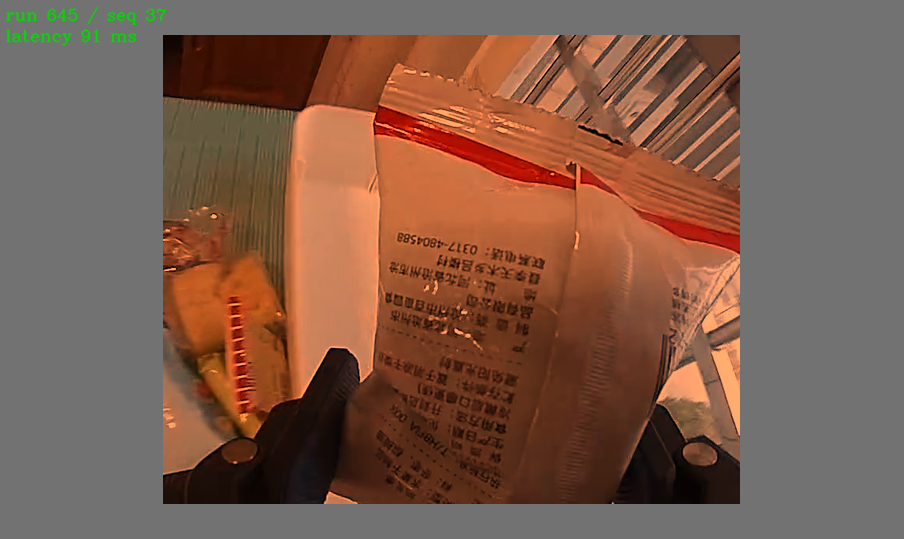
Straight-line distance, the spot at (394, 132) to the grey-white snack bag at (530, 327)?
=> Roughly 4.5 centimetres.
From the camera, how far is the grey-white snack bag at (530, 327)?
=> Looks like 8.0 centimetres.
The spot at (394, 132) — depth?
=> That's 9.0 centimetres.
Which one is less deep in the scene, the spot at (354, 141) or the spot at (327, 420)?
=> That would be the spot at (327, 420).
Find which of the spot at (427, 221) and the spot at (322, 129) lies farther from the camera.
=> The spot at (322, 129) is farther.
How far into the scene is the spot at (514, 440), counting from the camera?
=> Its depth is about 8.2 centimetres.
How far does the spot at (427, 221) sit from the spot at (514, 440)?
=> The distance is about 4.3 centimetres.
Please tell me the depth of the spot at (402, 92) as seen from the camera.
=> I'd say 9.1 centimetres.
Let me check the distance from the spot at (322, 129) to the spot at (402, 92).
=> approx 28.2 centimetres
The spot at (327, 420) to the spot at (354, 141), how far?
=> Roughly 31.6 centimetres in a straight line.
